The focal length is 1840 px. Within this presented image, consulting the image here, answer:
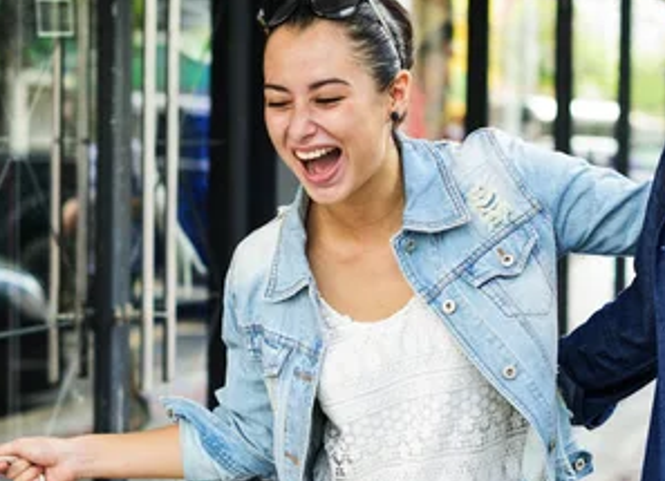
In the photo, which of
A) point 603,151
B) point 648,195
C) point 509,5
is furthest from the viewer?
point 603,151

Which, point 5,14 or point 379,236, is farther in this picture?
point 5,14

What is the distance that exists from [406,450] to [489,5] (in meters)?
6.80

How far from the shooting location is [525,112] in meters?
11.5

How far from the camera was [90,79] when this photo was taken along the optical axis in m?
5.50

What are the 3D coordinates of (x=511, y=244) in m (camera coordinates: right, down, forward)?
(0.29, 0.01, 2.96)

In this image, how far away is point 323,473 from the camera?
298 centimetres

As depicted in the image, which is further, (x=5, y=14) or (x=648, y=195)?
(x=5, y=14)

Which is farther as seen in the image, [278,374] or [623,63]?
[623,63]

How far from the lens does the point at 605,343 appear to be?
2.89 metres

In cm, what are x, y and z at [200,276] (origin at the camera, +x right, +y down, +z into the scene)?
(-46, 12, 637)

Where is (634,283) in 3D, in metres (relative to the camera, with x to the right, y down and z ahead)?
(0.44, 0.06, 2.71)

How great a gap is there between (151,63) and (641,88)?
387 inches

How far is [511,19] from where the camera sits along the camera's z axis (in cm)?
1075

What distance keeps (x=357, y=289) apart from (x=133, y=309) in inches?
108

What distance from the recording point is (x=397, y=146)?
309 cm

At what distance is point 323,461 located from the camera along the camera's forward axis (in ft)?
9.78

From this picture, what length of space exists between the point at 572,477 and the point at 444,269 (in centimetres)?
41

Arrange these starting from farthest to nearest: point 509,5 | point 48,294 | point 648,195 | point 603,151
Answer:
point 603,151
point 509,5
point 48,294
point 648,195

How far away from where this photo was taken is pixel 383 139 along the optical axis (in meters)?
2.96

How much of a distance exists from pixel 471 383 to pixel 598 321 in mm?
230

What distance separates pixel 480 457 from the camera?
287 cm

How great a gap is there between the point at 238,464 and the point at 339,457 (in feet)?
0.74
